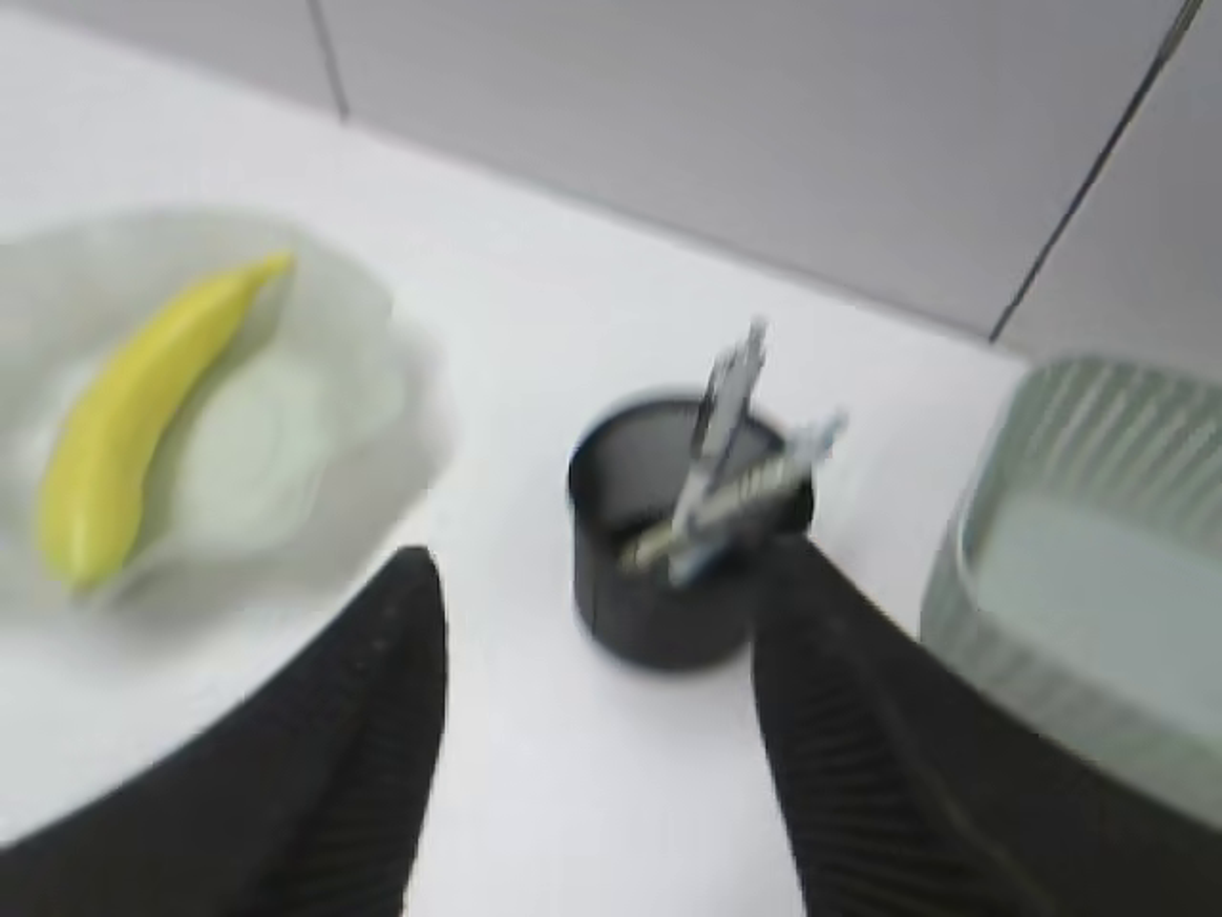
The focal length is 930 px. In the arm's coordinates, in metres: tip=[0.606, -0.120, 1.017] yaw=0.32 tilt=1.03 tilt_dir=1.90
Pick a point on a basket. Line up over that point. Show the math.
Basket: at (1089, 572)
Spot straight below the gripper: (602, 896)
Gap right in the image ≈ 0.202 m
Gap up in the image ≈ 0.121 m
Image right, in the arm's axes = (cos(yaw), sin(yaw)) = (cos(0.32), sin(0.32)) = (0.949, 0.315)
Image up, in the arm's axes = (-sin(yaw), cos(yaw)) = (-0.315, 0.949)
Move = gap right * image right + gap up * image up = 0.202 * (0.949, 0.315) + 0.121 * (-0.315, 0.949) = (0.154, 0.178) m
New position = tip + move = (0.606, -0.120) + (0.154, 0.178) = (0.760, 0.058) m
Distance to move = sqrt(0.154^2 + 0.178^2) = 0.235 m
Already lined up (within 0.02 m)? 0.235 >= 0.02, so no
